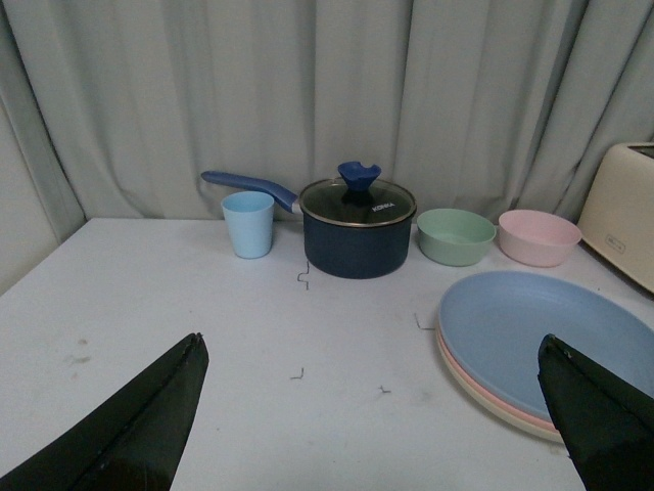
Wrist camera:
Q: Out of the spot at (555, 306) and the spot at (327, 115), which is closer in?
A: spot at (555, 306)
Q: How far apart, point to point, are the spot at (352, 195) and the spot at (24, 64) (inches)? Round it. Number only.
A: 19
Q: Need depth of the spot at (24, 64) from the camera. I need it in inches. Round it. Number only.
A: 22
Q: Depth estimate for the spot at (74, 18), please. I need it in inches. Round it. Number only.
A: 21
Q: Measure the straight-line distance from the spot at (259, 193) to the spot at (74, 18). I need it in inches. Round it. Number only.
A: 13
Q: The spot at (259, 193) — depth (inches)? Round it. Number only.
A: 25
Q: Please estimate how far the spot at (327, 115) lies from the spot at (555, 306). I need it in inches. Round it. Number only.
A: 16
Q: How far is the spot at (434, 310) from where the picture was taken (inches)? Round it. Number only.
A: 20
